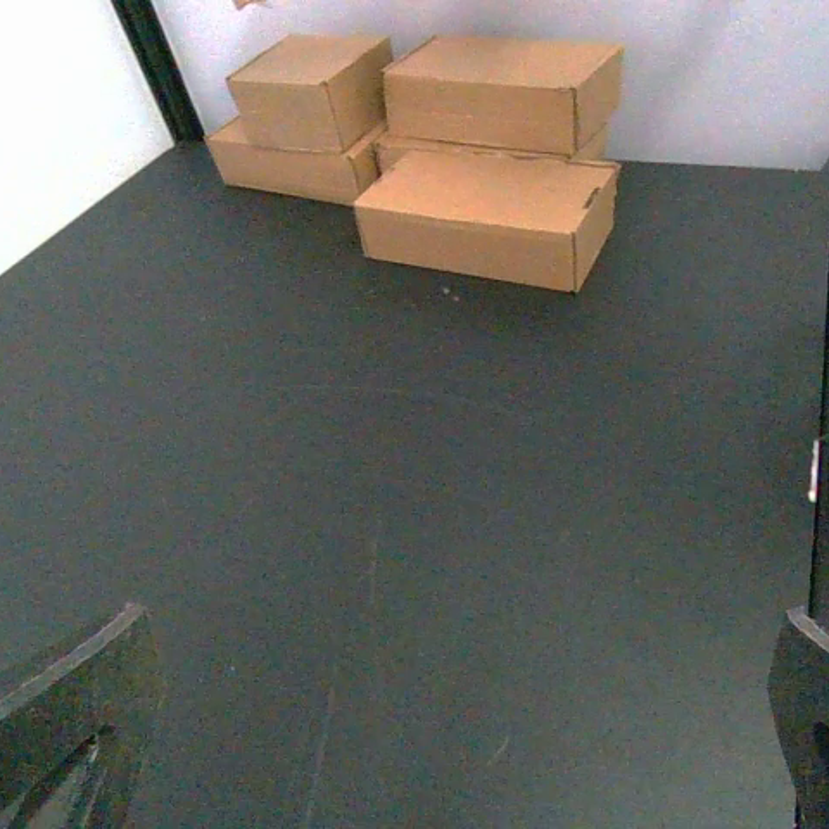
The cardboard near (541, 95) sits 514 millimeters from the camera.
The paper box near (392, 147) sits 593 millimeters from the camera.
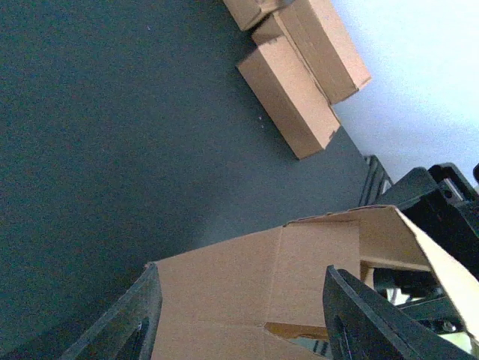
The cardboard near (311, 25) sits 479 millimeters from the camera.
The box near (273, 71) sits 434 millimeters from the camera.
